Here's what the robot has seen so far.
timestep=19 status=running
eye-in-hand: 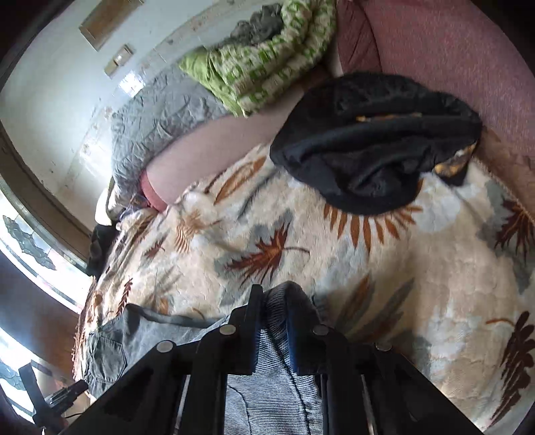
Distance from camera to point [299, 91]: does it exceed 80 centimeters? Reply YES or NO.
NO.
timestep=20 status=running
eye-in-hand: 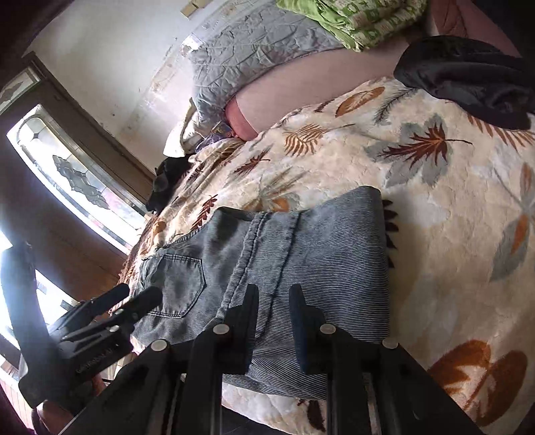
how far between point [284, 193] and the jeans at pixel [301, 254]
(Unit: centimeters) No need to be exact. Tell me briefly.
Somewhere around 16 centimeters.
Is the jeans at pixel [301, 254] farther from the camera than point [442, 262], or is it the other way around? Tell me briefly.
I think the jeans at pixel [301, 254].
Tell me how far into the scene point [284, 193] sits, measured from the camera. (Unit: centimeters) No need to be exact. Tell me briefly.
It's roughly 32 centimeters from the lens.
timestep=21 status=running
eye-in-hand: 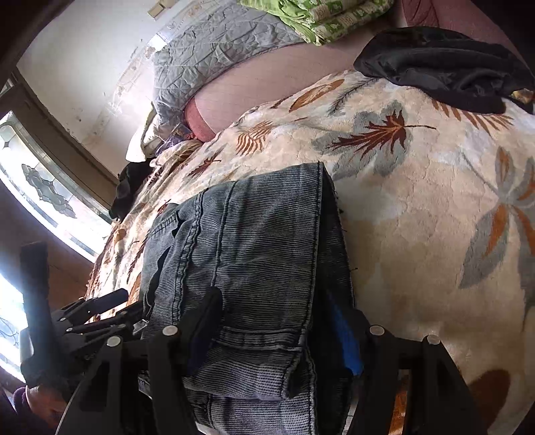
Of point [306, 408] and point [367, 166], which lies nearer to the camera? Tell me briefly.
That's point [306, 408].
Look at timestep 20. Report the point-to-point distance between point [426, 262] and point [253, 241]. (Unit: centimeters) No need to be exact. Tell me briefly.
Best guess: 18 centimeters.
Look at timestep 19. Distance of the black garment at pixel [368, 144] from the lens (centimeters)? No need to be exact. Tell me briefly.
26 centimeters, roughly.
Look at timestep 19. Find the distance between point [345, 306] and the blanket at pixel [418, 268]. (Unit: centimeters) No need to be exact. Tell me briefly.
Roughly 9 centimeters.
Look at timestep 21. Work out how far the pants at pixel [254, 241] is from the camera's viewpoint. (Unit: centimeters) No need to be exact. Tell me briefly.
Estimated at 13 centimeters.
